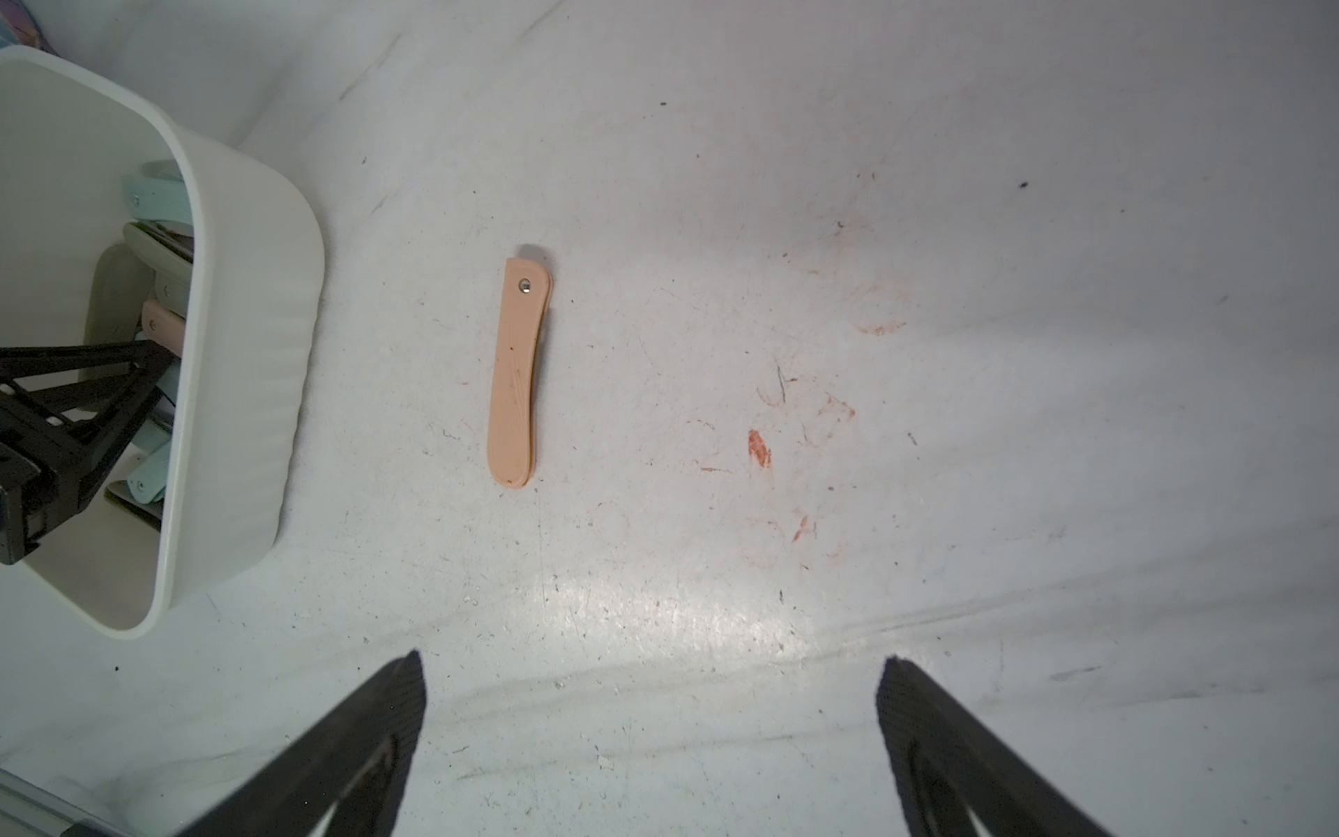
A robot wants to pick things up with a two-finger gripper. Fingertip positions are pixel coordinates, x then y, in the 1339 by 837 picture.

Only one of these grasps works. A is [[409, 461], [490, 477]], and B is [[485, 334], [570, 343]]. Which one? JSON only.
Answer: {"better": "B", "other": "misses"}

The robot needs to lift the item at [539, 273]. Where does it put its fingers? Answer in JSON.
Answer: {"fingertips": [[483, 368], [560, 382]]}

